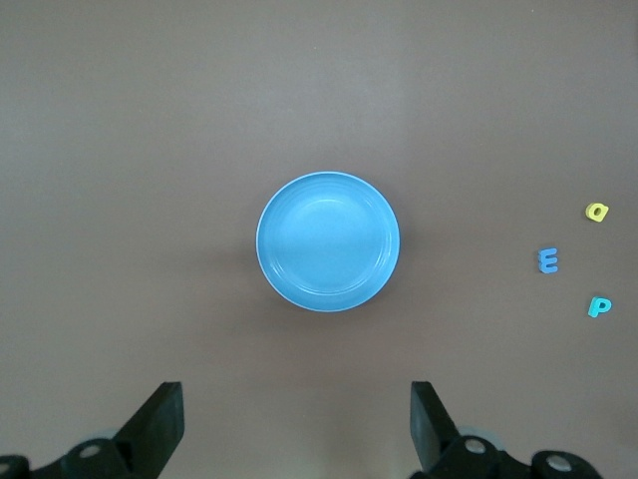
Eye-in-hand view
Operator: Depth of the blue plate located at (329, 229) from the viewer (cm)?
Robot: 54.7 centimetres
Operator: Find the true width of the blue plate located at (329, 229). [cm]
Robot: 19.7 centimetres
